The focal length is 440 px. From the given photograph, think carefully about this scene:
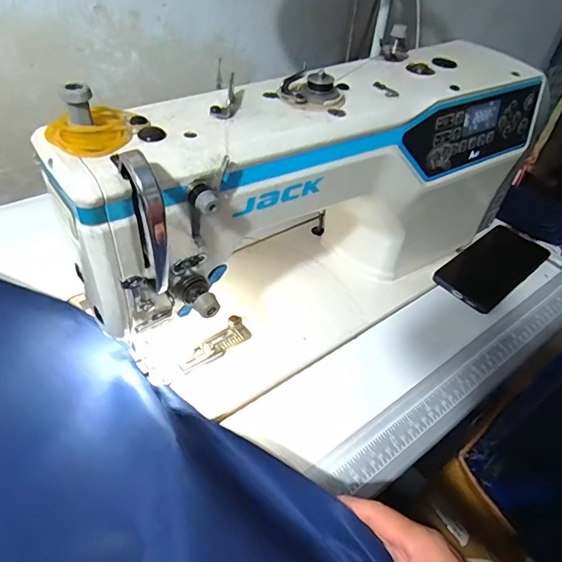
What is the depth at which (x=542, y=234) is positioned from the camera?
622 millimetres

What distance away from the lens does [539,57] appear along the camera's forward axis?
143.1 cm

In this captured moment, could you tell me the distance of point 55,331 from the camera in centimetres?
43.0

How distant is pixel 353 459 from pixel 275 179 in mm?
241

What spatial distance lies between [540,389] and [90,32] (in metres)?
0.861

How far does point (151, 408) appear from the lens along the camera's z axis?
0.375 meters

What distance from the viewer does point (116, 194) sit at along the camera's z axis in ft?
0.829

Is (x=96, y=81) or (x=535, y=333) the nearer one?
(x=535, y=333)

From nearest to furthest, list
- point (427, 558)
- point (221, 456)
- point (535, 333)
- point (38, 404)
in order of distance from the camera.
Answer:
point (427, 558) < point (221, 456) < point (38, 404) < point (535, 333)

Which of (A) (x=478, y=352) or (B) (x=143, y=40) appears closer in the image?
(A) (x=478, y=352)

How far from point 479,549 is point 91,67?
2.902ft

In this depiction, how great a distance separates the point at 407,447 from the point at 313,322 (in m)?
0.152

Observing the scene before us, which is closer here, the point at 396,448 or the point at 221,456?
the point at 221,456

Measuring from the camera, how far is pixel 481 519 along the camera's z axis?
584 mm

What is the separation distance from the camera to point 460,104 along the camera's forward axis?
0.384m

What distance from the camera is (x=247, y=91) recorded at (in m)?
0.346

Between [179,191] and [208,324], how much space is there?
0.207 m

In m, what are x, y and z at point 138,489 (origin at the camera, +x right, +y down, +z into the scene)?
(-0.106, 0.154, 0.328)

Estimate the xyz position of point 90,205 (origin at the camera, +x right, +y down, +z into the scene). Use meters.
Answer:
(-0.107, -0.043, 0.249)

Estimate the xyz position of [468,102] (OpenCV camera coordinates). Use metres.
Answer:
(0.164, -0.156, 0.388)

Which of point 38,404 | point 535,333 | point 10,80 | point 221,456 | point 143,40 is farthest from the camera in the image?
point 143,40

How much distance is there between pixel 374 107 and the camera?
0.346m

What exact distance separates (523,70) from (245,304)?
36.0 centimetres
